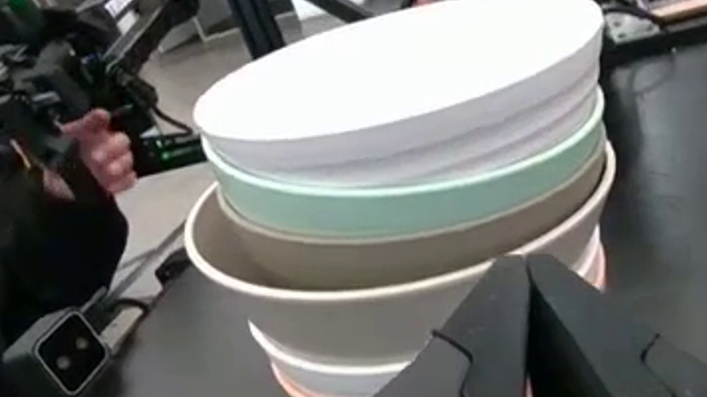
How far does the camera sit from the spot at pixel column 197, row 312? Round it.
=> Approximately 51 centimeters
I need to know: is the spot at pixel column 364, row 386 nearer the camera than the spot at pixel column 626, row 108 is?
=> Yes
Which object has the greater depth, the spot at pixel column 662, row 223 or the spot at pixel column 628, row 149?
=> The spot at pixel column 628, row 149
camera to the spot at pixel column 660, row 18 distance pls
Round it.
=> Approximately 65 centimeters
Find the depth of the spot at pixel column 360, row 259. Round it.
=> Approximately 21 centimeters
